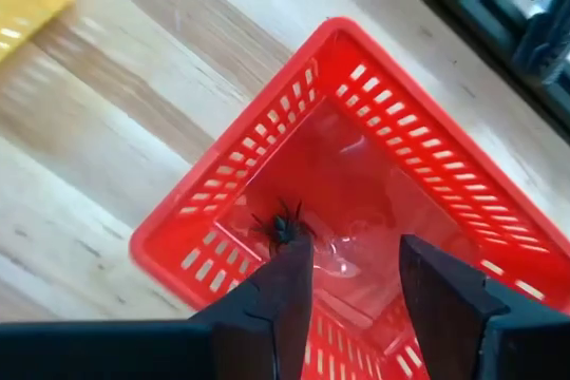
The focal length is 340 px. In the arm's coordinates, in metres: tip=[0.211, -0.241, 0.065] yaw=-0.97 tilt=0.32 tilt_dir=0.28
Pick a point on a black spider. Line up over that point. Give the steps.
Black spider: pixel (285, 227)
Where the gripper would land: (334, 217)
Error right in the picture ≈ -0.026 m
Error up in the picture ≈ -0.004 m
Picture right, in the arm's axes = (cos(yaw), sin(yaw)) = (cos(-0.97), sin(-0.97)) = (0.565, -0.825)
Picture up, in the arm's axes = (-sin(yaw), cos(yaw)) = (0.825, 0.565)
Move = error right × picture right + error up × picture up = -0.026 × (0.565, -0.825) + (-0.004) × (0.825, 0.565) = (-0.018, 0.019) m
Target = tip + move = (0.211, -0.241) + (-0.018, 0.019) = (0.193, -0.222) m
Distance to move = √((-0.018)² + 0.019²) = 0.026 m
Lined up to begin with (within 0.02 m)? 0.026 ≥ 0.02, so no
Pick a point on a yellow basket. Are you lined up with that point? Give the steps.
Yellow basket: pixel (16, 17)
Where the gripper would land: (334, 217)
Error right in the picture ≈ -0.144 m
Error up in the picture ≈ 0.092 m
Picture right, in the arm's axes = (cos(yaw), sin(yaw)) = (cos(-0.97), sin(-0.97)) = (0.565, -0.825)
Picture up, in the arm's axes = (-sin(yaw), cos(yaw)) = (0.825, 0.565)
Move = error right × picture right + error up × picture up = -0.144 × (0.565, -0.825) + 0.092 × (0.825, 0.565) = (-0.005, 0.171) m
Target = tip + move = (0.211, -0.241) + (-0.005, 0.171) = (0.206, -0.070) m
Distance to move = √((-0.005)² + 0.171²) = 0.171 m
Lined up (within 0.02 m)? 0.171 ≥ 0.02, so no
